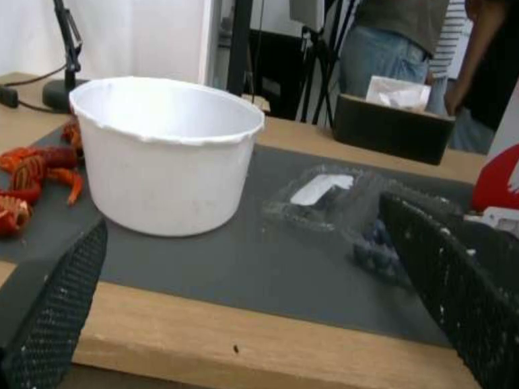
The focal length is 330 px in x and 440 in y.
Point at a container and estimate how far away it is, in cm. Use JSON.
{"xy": [167, 144], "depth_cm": 29.0}
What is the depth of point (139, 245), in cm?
32.9
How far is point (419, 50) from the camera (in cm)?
109.5
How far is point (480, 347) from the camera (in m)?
0.08
